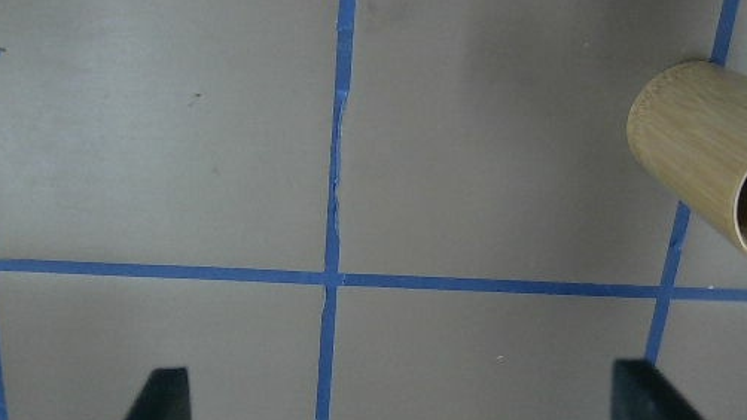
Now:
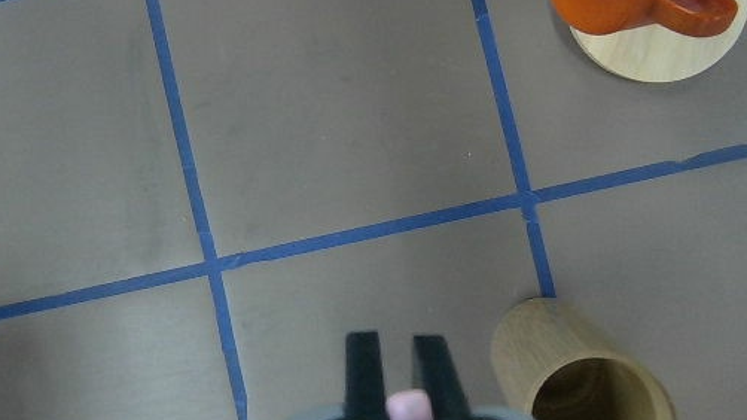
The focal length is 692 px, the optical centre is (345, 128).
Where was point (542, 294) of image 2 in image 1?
[711, 59]
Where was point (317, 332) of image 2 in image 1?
[452, 36]
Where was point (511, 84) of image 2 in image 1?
out of view
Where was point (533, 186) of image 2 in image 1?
out of view
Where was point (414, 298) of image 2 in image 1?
[574, 26]
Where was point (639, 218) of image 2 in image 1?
out of view
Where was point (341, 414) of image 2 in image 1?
on the gripper
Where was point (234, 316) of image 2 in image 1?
out of view
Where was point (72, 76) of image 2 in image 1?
out of view
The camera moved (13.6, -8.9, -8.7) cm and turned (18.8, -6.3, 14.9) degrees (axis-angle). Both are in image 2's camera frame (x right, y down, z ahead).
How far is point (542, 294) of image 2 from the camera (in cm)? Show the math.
Match in image 1: (711, 59)
Lens distortion: small
With the camera's turn undone = (711, 59) rotated by (-18.8, 6.3, -14.9) degrees = (811, 180)
Parallax in x = 811 - 542 = 269 px
Pixels from centre = 811 - 345 = 466 px
Depth = (focal length · move right - pixels from centre · move ahead) / parallax = (692 · 13.6 - 466 · (-8.7)) / 269 = (9411.2 - (-4054.2)) / 269 = 13465.4 / 269 = 50.1 cm
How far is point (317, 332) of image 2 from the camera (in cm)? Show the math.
Match in image 1: (452, 36)
Lens distortion: small
With the camera's turn undone = (452, 36) rotated by (-18.8, 6.3, -14.9) degrees = (534, 228)
Parallax in x = 534 - 317 = 217 px
Pixels from centre = 534 - 345 = 189 px
Depth = (focal length · move right - pixels from centre · move ahead) / parallax = (692 · 13.6 - 189 · (-8.7)) / 217 = (9411.2 - (-1644.3)) / 217 = 11055.5 / 217 = 50.9 cm
